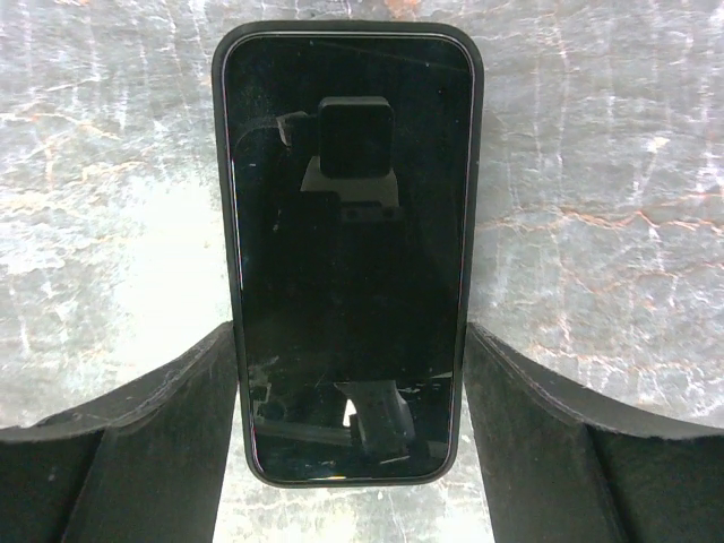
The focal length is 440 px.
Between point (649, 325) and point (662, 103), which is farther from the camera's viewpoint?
point (649, 325)

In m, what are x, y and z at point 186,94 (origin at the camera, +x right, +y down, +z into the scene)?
(-0.059, -0.060, 0.149)

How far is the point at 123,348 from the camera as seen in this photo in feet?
0.560

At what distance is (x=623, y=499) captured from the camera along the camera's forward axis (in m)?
0.061

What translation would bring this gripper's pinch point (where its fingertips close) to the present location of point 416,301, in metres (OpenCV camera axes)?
(0.020, -0.012, -0.008)

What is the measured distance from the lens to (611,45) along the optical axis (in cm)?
15.1

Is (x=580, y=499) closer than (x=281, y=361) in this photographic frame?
Yes

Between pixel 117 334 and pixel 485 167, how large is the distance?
15.2 centimetres

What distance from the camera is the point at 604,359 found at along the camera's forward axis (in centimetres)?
18.1

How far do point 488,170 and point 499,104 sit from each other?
23 mm

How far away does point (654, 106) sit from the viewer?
0.513 feet

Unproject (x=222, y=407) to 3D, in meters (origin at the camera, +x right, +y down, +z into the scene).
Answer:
(-0.038, 0.037, 0.121)

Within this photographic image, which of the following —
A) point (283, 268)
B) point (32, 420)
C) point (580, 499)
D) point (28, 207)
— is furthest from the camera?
point (32, 420)

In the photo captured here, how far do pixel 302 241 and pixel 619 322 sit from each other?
13.3 cm

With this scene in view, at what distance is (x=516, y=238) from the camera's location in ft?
0.545

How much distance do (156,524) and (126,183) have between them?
116mm

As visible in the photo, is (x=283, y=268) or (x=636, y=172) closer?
(x=283, y=268)

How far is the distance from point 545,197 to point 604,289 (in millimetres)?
45

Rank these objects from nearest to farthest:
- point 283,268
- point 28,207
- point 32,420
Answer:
point 283,268 → point 28,207 → point 32,420

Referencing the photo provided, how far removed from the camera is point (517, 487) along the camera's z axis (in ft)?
0.321

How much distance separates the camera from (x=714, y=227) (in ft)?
0.553

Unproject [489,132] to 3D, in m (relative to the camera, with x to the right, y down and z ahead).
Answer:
(0.046, -0.049, 0.156)

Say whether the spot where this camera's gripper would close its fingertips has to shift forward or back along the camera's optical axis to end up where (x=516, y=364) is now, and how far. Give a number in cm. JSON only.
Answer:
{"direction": "back", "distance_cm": 4.4}

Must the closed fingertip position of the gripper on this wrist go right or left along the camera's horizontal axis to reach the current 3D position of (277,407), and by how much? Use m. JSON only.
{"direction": "left", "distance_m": 0.026}

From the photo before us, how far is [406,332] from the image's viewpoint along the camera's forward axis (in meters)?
0.144

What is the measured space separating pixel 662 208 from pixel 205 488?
18.0cm

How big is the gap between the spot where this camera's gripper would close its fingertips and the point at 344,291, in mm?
18
